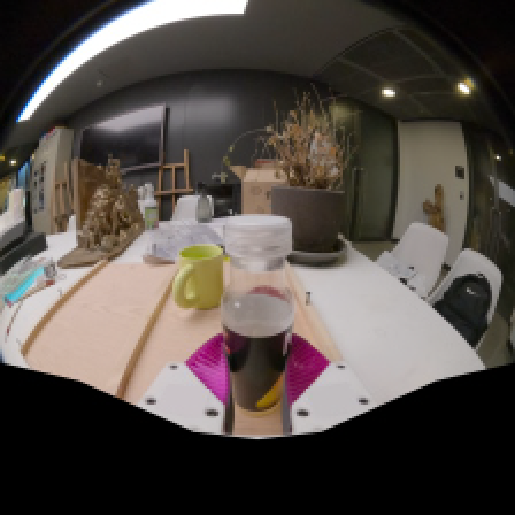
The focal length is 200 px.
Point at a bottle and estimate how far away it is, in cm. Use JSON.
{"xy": [258, 302], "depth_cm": 10.1}
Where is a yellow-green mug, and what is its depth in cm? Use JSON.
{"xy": [198, 281], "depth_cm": 31.6}
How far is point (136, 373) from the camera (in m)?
0.19
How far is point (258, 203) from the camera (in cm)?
86.8
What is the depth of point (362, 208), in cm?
309.9
